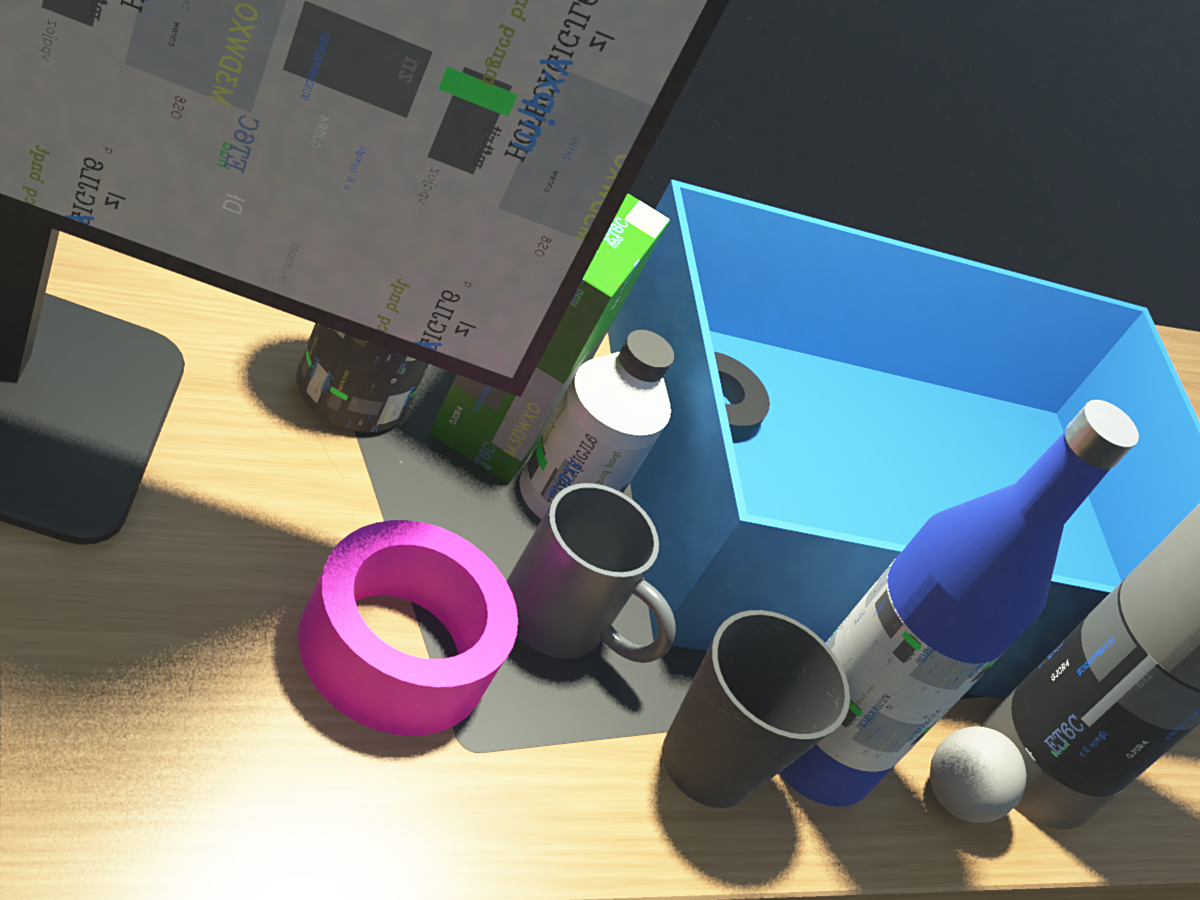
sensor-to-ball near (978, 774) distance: 38.6 in.
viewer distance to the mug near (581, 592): 36.8 in.
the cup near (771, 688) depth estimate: 37.8 in.
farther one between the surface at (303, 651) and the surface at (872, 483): The surface at (872, 483).
